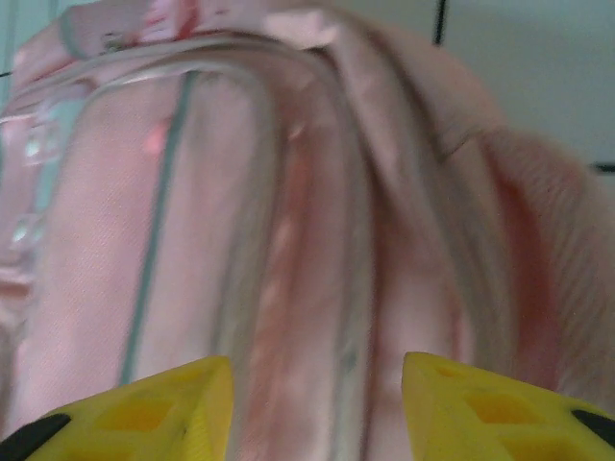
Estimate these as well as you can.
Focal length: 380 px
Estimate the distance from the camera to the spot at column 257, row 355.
About 132 mm

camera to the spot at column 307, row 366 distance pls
About 126 mm

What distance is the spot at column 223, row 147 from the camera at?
About 145 mm

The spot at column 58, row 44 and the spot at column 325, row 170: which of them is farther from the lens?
The spot at column 58, row 44

